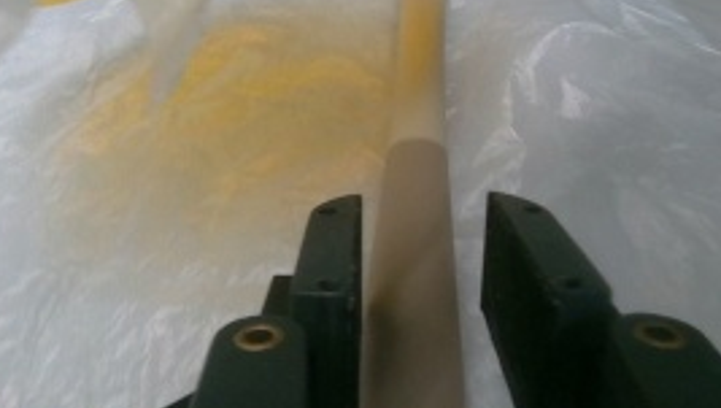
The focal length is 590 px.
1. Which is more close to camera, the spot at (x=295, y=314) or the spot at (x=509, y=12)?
It looks like the spot at (x=295, y=314) is nearer.
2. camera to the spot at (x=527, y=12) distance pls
It's 21.3 centimeters away.
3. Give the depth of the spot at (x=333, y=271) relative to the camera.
The depth is 8.1 centimeters.
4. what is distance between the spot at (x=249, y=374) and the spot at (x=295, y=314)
Estimated: 1.3 centimeters.
